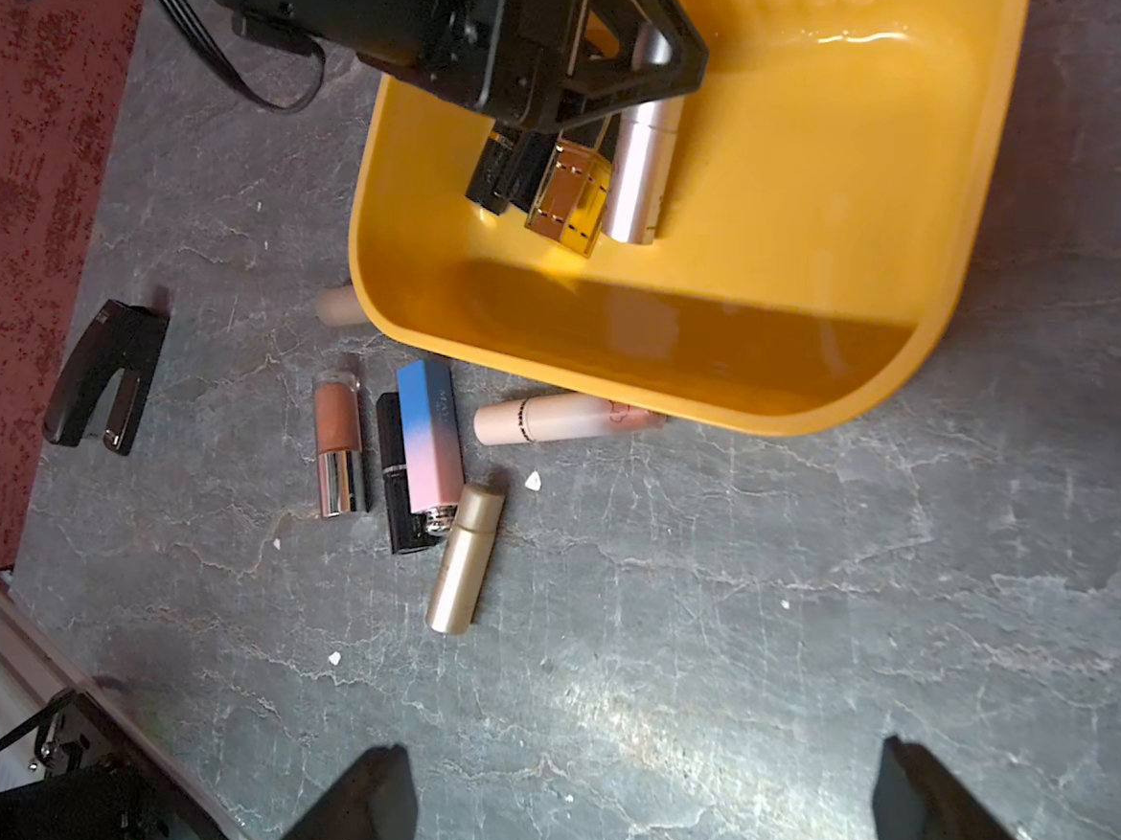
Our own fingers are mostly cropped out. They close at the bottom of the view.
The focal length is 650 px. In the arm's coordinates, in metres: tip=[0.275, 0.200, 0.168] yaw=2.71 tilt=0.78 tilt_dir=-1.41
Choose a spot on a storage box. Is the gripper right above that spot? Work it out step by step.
Storage box: at (1014, 7)
Going straight down, the gripper lands at: (853, 638)
Error right in the picture ≈ 0.061 m
Error up in the picture ≈ 0.159 m
Picture right, in the arm's axes = (cos(yaw), sin(yaw)) = (cos(2.71), sin(2.71)) = (-0.908, 0.418)
Picture up, in the arm's axes = (-sin(yaw), cos(yaw)) = (-0.418, -0.908)
Move = error right × picture right + error up × picture up = 0.061 × (-0.908, 0.418) + 0.159 × (-0.418, -0.908) = (-0.122, -0.119) m
Goal = tip + move = (0.275, 0.200) + (-0.122, -0.119) = (0.153, 0.081) m
Distance to move = √((-0.122)² + (-0.119)²) = 0.170 m
Lined up (within 0.02 m)? 0.170 ≥ 0.02, so no
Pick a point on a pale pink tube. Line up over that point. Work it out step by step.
Pale pink tube: at (565, 420)
Going straight down, the gripper lands at: (853, 638)
Error right in the picture ≈ -0.112 m
Error up in the picture ≈ 0.079 m
Picture right, in the arm's axes = (cos(yaw), sin(yaw)) = (cos(2.71), sin(2.71)) = (-0.908, 0.418)
Picture up, in the arm's axes = (-sin(yaw), cos(yaw)) = (-0.418, -0.908)
Move = error right × picture right + error up × picture up = -0.112 × (-0.908, 0.418) + 0.079 × (-0.418, -0.908) = (0.069, -0.119) m
Goal = tip + move = (0.275, 0.200) + (0.069, -0.119) = (0.344, 0.081) m
Distance to move = √(0.069² + (-0.119)²) = 0.138 m
Already lined up (within 0.02 m)? 0.138 ≥ 0.02, so no
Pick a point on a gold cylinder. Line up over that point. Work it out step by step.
Gold cylinder: at (467, 559)
Going straight down, the gripper lands at: (853, 638)
Error right in the picture ≈ -0.168 m
Error up in the picture ≈ 0.022 m
Picture right, in the arm's axes = (cos(yaw), sin(yaw)) = (cos(2.71), sin(2.71)) = (-0.908, 0.418)
Picture up, in the arm's axes = (-sin(yaw), cos(yaw)) = (-0.418, -0.908)
Move = error right × picture right + error up × picture up = -0.168 × (-0.908, 0.418) + 0.022 × (-0.418, -0.908) = (0.143, -0.090) m
Goal = tip + move = (0.275, 0.200) + (0.143, -0.090) = (0.418, 0.110) m
Distance to move = √(0.143² + (-0.090)²) = 0.169 m
Already lined up (within 0.02 m)? 0.169 ≥ 0.02, so no
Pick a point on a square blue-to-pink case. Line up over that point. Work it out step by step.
Square blue-to-pink case: at (431, 443)
Going straight down, the gripper lands at: (853, 638)
Error right in the picture ≈ -0.189 m
Error up in the picture ≈ 0.073 m
Picture right, in the arm's axes = (cos(yaw), sin(yaw)) = (cos(2.71), sin(2.71)) = (-0.908, 0.418)
Picture up, in the arm's axes = (-sin(yaw), cos(yaw)) = (-0.418, -0.908)
Move = error right × picture right + error up × picture up = -0.189 × (-0.908, 0.418) + 0.073 × (-0.418, -0.908) = (0.141, -0.145) m
Goal = tip + move = (0.275, 0.200) + (0.141, -0.145) = (0.416, 0.055) m
Distance to move = √(0.141² + (-0.145)²) = 0.202 m
Already lined up (within 0.02 m)? 0.202 ≥ 0.02, so no
